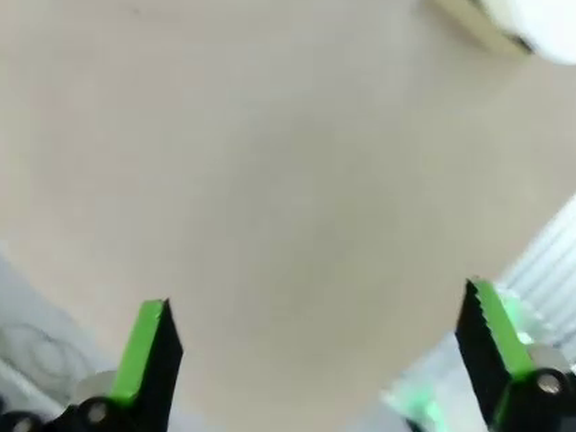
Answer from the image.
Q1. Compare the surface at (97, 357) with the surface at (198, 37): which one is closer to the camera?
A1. surface at (198, 37)

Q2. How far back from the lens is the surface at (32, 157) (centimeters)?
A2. 47.2

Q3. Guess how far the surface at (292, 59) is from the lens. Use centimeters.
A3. 41.7

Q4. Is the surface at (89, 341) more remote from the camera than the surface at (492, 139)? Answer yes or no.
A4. yes

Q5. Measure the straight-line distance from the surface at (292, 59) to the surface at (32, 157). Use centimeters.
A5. 29.1

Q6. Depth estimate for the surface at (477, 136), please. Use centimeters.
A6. 42.5

